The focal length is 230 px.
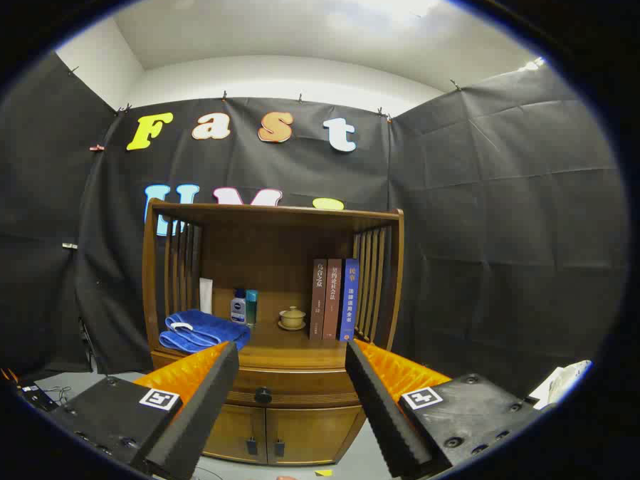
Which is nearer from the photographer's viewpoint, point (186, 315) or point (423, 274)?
point (186, 315)

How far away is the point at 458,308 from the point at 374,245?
58.0 centimetres

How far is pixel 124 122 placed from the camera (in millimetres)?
995

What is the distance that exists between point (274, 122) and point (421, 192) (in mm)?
986

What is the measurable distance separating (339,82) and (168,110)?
4.311 ft

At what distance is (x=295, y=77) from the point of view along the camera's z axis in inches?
54.88

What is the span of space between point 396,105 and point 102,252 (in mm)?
2353

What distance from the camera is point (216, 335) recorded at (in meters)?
0.444

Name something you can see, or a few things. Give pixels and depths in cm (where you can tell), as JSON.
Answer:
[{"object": "cabinet", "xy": [272, 323], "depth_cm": 72.6}, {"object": "ceiling", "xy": [290, 30]}, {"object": "books", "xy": [334, 298], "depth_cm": 61.8}]

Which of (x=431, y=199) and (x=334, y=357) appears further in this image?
(x=431, y=199)

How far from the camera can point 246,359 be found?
437mm

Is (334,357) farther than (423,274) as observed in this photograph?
No

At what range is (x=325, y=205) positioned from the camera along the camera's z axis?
120.7 cm

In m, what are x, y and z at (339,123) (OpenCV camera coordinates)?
(0.152, -0.883, 1.365)

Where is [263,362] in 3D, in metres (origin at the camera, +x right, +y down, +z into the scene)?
(-0.118, 0.308, 0.431)

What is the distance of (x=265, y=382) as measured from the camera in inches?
15.23

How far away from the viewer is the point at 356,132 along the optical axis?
1.374 meters

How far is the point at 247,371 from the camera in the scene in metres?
0.386
